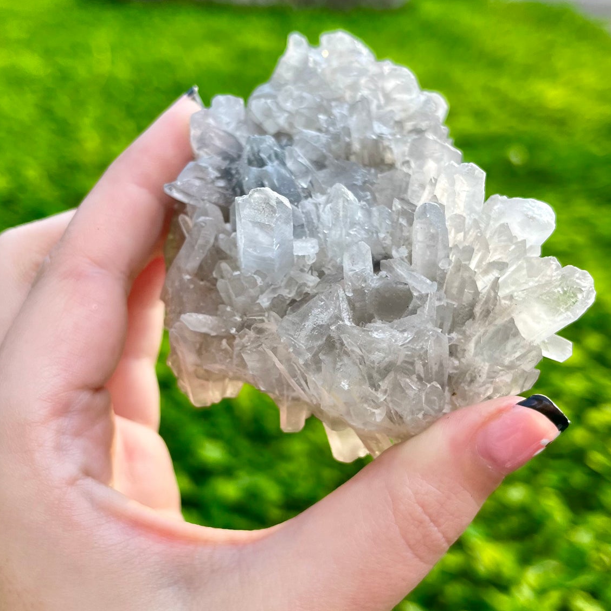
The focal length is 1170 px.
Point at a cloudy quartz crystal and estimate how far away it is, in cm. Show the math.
Location: (356, 256)
Opposite edges: (191, 132), (531, 384)
Span in the image = √((531 − 191)² + (384 − 132)²) = 423 px
True span ≈ 8.3 cm
Distance = focal length × true span / span in the image = 1170 × 8.3 / 423 = 23.0 cm
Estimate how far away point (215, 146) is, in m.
0.25
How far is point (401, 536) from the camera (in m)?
0.20
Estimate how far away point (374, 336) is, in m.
0.21
